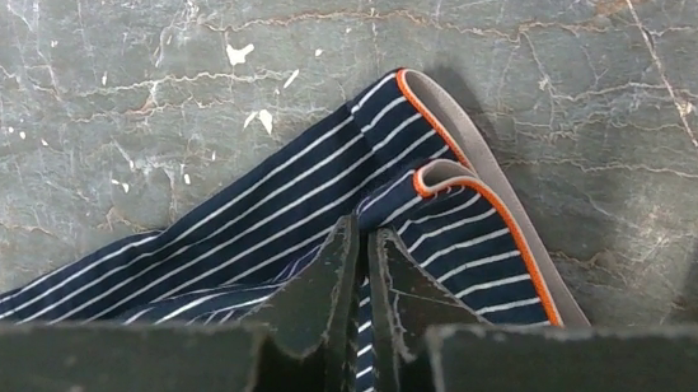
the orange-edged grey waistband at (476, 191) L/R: Right
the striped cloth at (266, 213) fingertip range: 5 centimetres
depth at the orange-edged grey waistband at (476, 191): 15 centimetres
